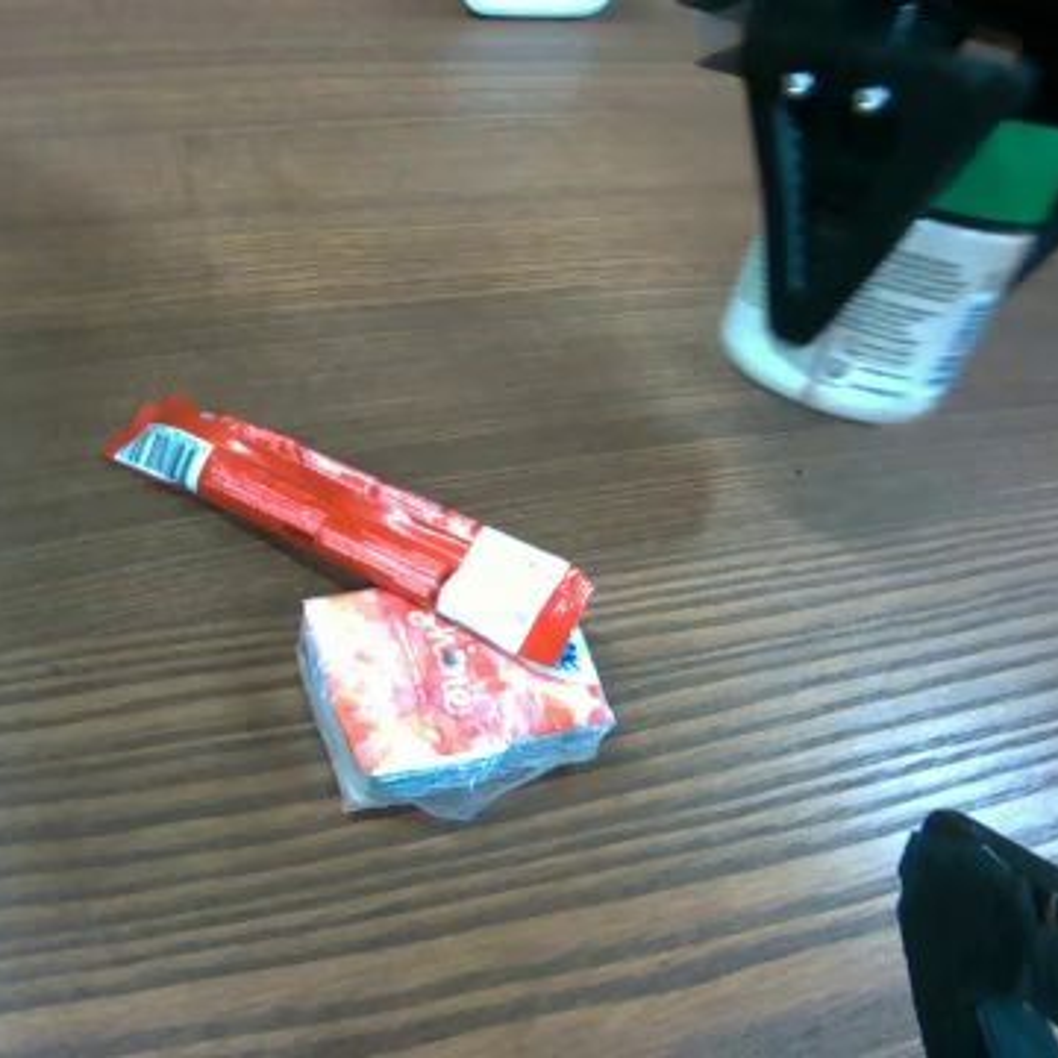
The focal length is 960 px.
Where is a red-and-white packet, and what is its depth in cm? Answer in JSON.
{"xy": [459, 568], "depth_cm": 25.1}
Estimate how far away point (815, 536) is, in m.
0.328
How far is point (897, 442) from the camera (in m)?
0.361
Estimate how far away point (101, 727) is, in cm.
25.0
